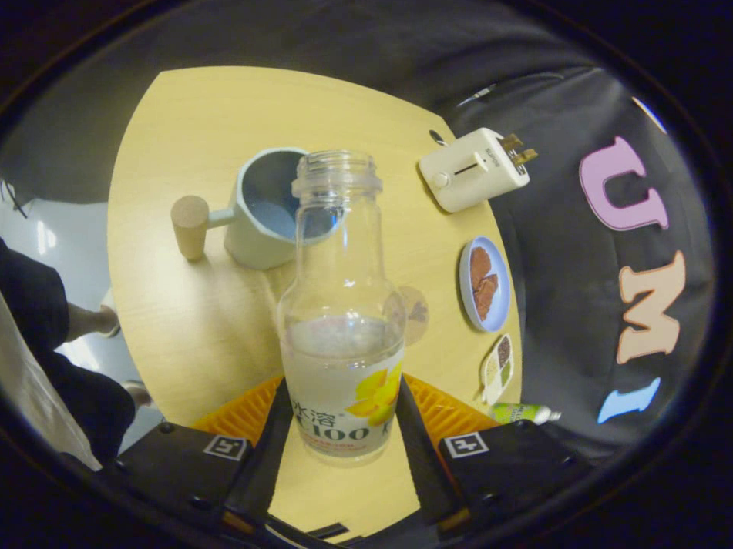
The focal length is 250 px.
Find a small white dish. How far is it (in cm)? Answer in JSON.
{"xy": [491, 324], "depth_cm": 41.6}
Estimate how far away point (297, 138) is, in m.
0.288
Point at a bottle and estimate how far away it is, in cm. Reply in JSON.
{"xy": [340, 309], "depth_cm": 9.5}
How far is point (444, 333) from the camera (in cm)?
36.8
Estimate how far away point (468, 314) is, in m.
0.395
